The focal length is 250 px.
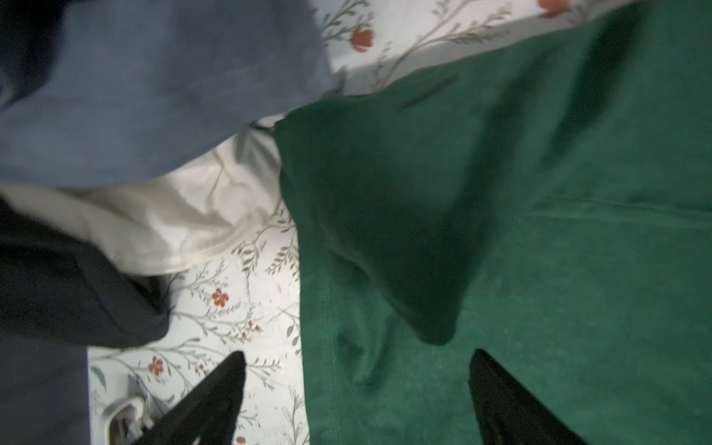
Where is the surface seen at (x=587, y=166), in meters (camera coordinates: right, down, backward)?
(0.116, -0.026, -0.125)

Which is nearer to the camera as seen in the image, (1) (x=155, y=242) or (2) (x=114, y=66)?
(2) (x=114, y=66)

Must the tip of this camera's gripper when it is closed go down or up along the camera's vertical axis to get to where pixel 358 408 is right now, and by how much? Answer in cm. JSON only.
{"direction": "down", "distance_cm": 6.1}

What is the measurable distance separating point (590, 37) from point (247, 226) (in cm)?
20.6

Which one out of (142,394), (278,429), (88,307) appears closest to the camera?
(88,307)

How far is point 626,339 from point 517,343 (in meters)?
0.05

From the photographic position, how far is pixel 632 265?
122mm

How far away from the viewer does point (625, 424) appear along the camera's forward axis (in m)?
0.12

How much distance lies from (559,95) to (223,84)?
5.39 inches

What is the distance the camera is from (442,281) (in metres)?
0.09

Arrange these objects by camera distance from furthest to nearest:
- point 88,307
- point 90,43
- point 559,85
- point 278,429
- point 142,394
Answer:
point 142,394 → point 278,429 → point 88,307 → point 559,85 → point 90,43

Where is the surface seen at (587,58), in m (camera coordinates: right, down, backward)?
(0.103, -0.068, -0.111)

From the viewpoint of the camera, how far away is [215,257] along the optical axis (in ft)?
0.58

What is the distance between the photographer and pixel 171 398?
0.688ft

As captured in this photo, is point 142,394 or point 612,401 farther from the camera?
point 142,394

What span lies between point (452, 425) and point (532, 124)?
155 mm

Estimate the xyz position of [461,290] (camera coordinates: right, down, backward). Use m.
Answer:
(0.037, 0.022, -0.088)

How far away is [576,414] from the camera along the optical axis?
12.9 cm

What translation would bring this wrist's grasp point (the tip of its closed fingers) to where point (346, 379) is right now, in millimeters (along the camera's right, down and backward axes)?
(-6, 44, -68)

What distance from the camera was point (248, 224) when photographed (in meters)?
0.17

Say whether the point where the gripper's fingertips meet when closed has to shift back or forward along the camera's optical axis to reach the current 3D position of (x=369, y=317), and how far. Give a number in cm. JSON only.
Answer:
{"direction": "forward", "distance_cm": 6.2}

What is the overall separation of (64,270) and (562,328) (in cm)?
27.7

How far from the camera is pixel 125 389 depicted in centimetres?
22.3

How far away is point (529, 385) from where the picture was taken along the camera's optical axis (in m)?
0.14

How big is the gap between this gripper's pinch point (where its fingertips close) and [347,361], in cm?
7.5

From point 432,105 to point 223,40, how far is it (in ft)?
0.27
